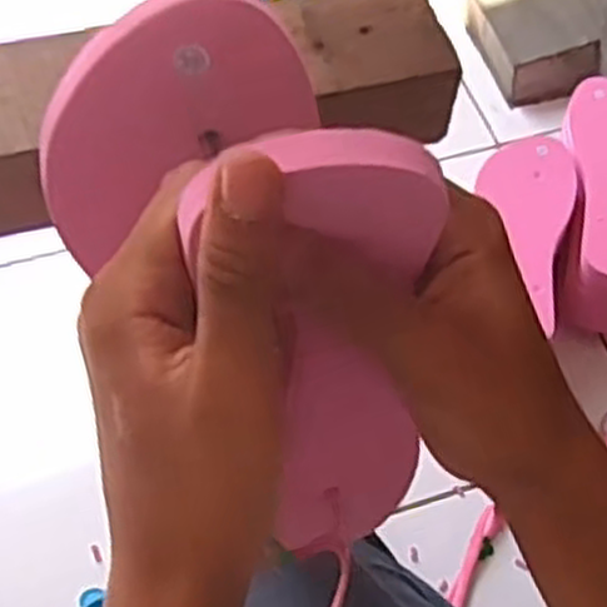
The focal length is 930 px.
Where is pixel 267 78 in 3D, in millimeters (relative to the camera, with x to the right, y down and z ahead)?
(-10, -72, 322)

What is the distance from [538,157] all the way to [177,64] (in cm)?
64.8

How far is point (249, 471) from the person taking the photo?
257 mm

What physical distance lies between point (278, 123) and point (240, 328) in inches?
4.37

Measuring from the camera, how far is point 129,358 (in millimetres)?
262

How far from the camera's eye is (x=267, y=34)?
1.019 feet

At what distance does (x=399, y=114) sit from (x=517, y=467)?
0.144 metres

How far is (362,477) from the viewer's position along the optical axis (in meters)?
0.413

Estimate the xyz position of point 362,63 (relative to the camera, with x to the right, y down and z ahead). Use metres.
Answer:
(0.023, -0.086, 0.357)

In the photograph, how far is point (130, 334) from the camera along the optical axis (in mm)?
263

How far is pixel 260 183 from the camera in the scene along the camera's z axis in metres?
0.237

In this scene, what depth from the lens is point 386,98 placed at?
35.8cm

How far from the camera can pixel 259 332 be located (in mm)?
252

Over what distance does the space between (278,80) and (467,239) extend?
0.085 meters

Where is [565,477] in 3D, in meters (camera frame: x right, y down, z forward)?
(0.086, 0.057, 0.296)

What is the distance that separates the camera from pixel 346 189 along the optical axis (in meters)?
0.248
